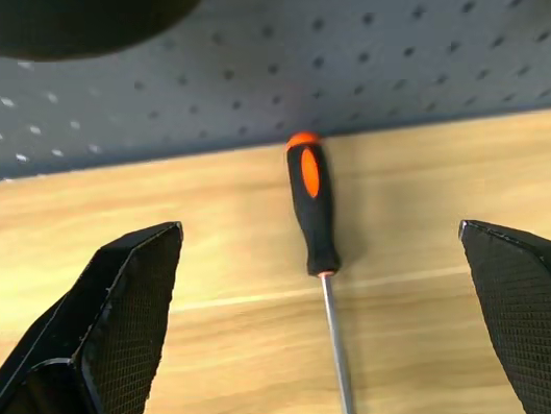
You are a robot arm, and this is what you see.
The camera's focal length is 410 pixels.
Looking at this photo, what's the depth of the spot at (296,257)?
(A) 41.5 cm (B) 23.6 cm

(B)

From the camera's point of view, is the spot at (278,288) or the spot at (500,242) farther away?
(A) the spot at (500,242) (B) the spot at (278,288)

(B)

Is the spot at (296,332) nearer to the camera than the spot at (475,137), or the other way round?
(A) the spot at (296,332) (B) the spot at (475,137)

(A)

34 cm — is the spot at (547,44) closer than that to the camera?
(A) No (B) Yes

(B)

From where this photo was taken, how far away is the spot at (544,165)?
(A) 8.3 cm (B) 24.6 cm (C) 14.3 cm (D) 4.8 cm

(B)

